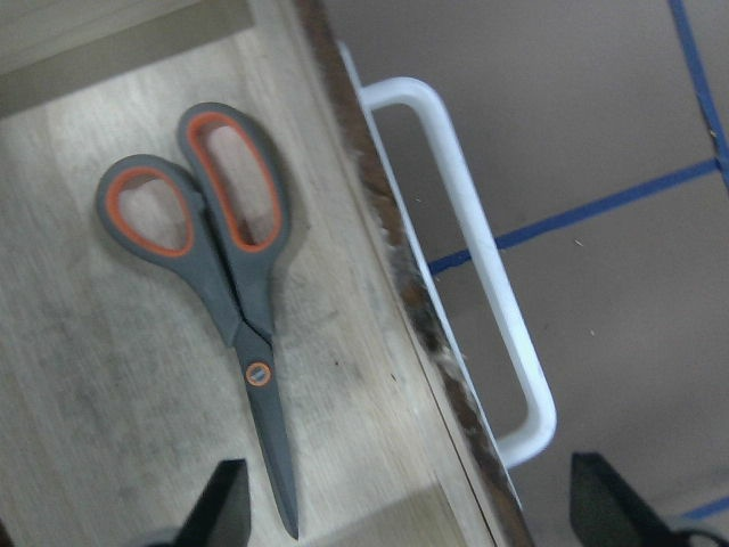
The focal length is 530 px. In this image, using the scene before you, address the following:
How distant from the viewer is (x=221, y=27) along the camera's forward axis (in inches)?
9.11

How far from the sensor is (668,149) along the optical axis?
0.36 meters

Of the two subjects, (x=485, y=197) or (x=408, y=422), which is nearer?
(x=408, y=422)

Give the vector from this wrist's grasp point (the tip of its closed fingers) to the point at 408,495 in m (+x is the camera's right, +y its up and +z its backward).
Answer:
(0.008, -0.047, -0.092)

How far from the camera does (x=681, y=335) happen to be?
1.231 feet

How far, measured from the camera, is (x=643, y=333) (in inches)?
14.74

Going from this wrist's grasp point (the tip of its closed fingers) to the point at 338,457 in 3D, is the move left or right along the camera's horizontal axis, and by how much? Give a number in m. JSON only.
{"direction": "left", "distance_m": 0.025}

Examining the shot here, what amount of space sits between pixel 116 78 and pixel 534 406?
228 mm

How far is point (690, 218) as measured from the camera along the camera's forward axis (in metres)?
0.37

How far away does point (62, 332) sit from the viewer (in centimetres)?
23.3

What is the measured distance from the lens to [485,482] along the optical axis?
0.19 meters

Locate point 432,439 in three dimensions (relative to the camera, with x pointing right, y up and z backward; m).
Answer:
(0.029, -0.072, -0.233)

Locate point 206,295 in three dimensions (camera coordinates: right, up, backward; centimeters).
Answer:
(-6.9, -0.9, -22.9)

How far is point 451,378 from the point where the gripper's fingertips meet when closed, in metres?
0.04

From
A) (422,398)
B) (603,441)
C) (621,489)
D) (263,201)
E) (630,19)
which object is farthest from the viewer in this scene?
(603,441)

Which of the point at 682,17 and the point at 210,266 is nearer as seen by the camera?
the point at 210,266

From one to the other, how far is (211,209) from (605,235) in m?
0.27

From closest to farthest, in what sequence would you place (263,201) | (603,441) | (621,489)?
(621,489), (263,201), (603,441)

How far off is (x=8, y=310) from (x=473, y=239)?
0.665 ft

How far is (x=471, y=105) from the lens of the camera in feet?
1.18

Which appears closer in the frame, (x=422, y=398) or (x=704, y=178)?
(x=422, y=398)

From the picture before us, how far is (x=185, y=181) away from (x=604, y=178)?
28.0cm

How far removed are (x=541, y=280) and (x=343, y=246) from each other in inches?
7.26

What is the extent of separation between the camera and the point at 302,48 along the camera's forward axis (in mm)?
179

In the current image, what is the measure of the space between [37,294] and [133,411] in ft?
0.22

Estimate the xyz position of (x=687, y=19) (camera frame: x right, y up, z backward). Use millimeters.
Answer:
(218, 173, -357)

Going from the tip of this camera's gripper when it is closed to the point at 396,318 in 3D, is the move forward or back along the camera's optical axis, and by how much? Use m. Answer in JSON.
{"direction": "forward", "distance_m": 0.044}
